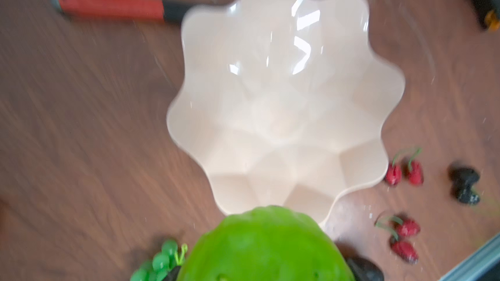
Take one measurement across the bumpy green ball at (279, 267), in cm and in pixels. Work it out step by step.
True size: about 6.2 cm
Opposite edges: (181, 267), (349, 267)
Apparent size = 349 - 181 = 168 px
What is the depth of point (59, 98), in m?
0.238
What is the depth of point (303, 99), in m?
0.275
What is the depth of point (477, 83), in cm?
32.6
